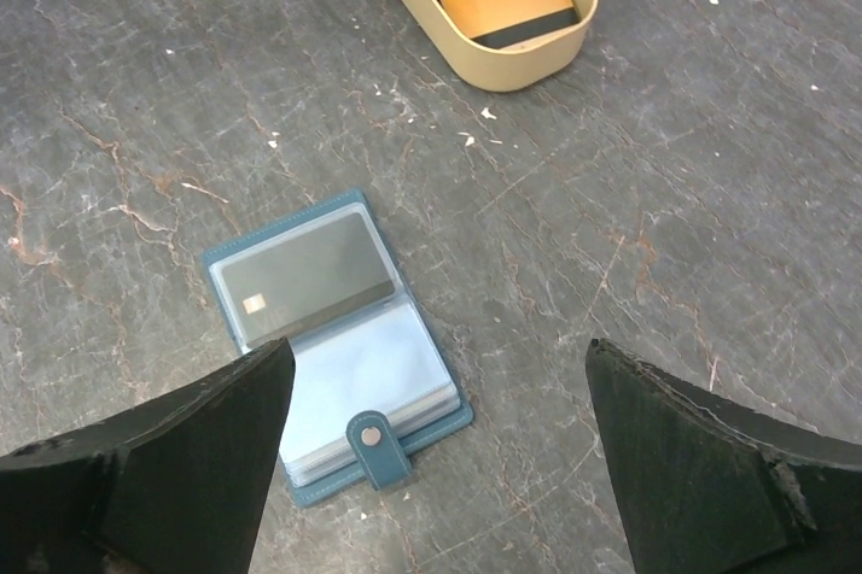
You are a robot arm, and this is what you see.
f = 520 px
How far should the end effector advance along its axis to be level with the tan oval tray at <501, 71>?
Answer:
236 mm
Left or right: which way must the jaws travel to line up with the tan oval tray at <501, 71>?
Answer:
right
